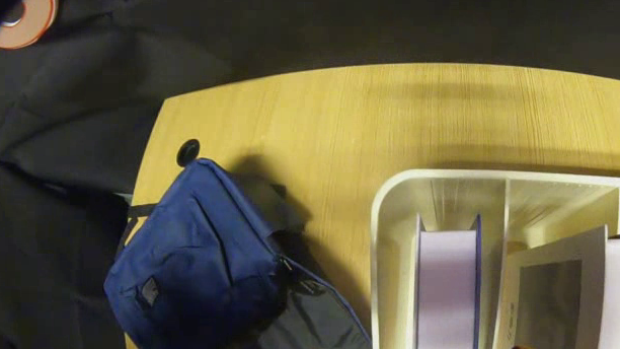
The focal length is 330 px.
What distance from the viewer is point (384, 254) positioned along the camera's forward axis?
0.724 feet

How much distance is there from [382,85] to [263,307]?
0.355 m

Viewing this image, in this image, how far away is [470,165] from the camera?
357 millimetres

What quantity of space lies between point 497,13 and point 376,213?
0.268 metres

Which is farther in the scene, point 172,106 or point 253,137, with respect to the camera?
point 172,106

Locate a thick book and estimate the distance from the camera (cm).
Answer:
[443,326], 12.4 cm

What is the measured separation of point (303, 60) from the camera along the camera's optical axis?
437mm

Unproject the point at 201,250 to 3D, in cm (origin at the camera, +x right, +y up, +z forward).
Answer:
(-13.2, -9.2, 35.7)

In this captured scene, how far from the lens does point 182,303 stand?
34.9cm

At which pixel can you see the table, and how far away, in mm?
(420, 112), 404 mm

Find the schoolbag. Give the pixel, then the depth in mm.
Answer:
[198, 263], 355 mm

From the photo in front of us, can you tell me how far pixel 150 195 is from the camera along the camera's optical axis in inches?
22.37

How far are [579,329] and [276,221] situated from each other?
308 millimetres

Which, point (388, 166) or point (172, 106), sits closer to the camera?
point (388, 166)

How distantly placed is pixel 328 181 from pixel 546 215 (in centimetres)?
26.7

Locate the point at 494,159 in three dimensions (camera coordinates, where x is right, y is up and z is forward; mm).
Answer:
(221, 26, 348)

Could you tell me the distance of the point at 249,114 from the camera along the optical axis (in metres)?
0.514

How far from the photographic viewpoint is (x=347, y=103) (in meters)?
0.448

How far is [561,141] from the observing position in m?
0.319

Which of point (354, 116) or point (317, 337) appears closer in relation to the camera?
point (317, 337)
